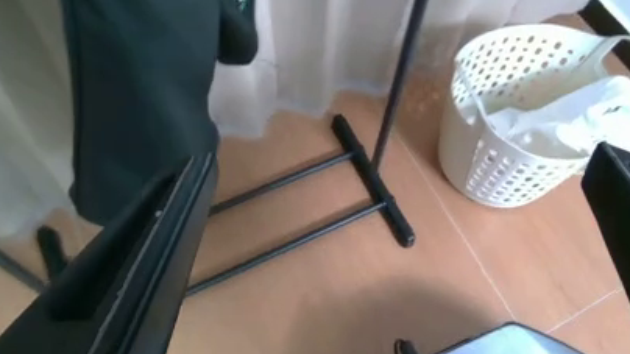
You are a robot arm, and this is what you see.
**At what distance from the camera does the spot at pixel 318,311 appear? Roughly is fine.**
around 4 feet

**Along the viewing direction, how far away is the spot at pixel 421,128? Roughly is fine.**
around 5 feet

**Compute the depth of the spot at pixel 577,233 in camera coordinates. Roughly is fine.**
around 4 feet

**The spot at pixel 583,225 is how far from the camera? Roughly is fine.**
around 4 feet

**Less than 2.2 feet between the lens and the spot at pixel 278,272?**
no

